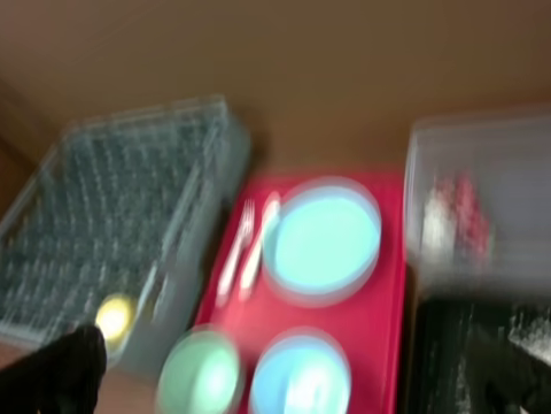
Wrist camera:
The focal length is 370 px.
Depth comparison of the point at [248, 119] and the point at [116, 17]: the farther is the point at [248, 119].
Depth comparison of the point at [124, 247] and the point at [400, 183]: the farther is the point at [124, 247].
Depth comparison of the point at [237, 53] and the point at [470, 135]: the farther is the point at [237, 53].
From the viewpoint of this photo, the point at [277, 309] is 540 mm away.
